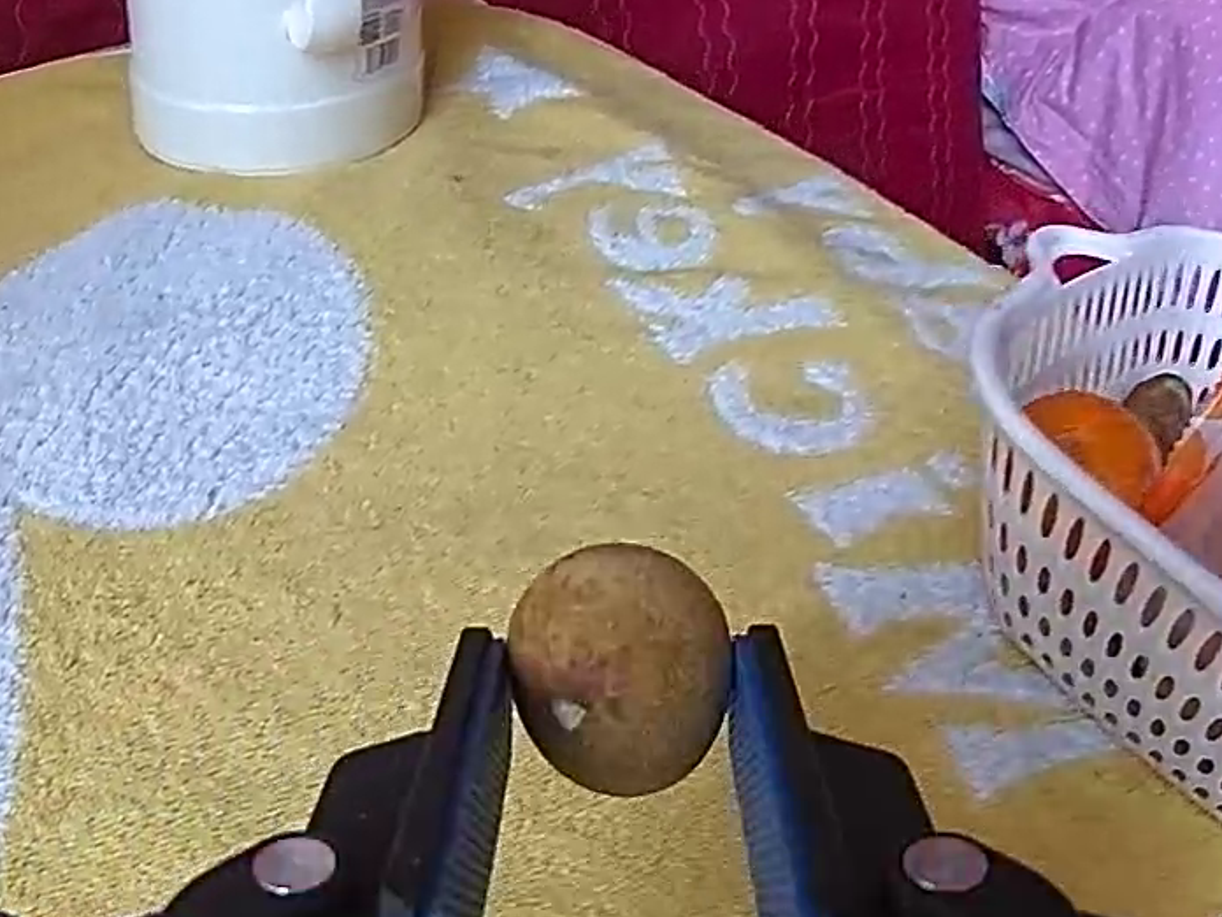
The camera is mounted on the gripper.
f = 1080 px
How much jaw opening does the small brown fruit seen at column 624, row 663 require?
2.3 cm
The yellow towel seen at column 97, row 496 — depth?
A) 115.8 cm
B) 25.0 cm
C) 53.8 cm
B) 25.0 cm
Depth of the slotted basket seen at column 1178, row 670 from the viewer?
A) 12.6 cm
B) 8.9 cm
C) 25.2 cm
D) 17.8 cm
D) 17.8 cm
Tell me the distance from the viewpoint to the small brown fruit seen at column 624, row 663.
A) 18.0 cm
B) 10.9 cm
B) 10.9 cm
